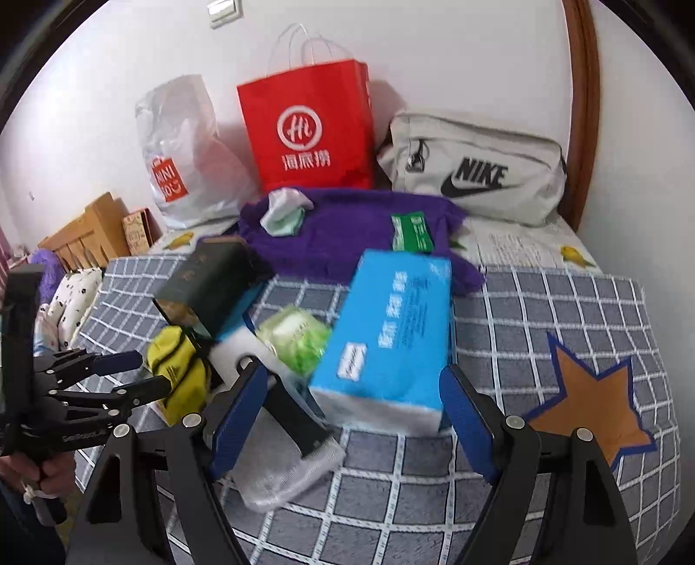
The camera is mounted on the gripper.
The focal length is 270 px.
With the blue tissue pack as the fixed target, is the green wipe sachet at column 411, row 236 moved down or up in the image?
down
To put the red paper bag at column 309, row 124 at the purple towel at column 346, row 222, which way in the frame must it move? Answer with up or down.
down
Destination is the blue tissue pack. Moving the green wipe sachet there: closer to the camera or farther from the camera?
closer
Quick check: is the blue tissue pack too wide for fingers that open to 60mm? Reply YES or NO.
YES
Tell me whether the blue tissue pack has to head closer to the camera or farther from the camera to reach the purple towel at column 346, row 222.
farther
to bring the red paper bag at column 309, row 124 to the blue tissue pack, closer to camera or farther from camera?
closer
